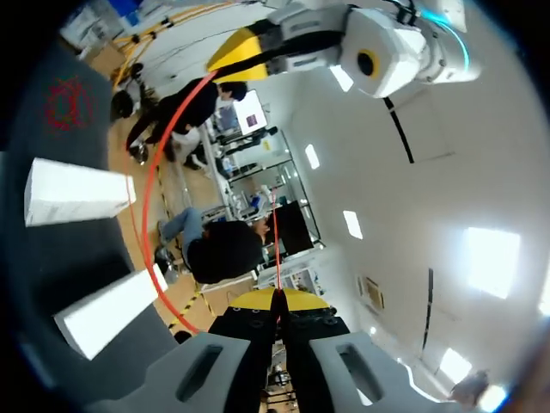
depth at the surface at (281, 234): 2.21 m.
the surface at (281, 234) distance from the surface at (345, 218): 2.21 m.
distance from camera to the surface at (379, 305): 3.18 m.
distance between the surface at (360, 210) and the surface at (338, 181): 0.85 m.
the surface at (298, 157) distance from viewpoint: 5.15 m.
depth at the surface at (360, 210): 3.08 m.
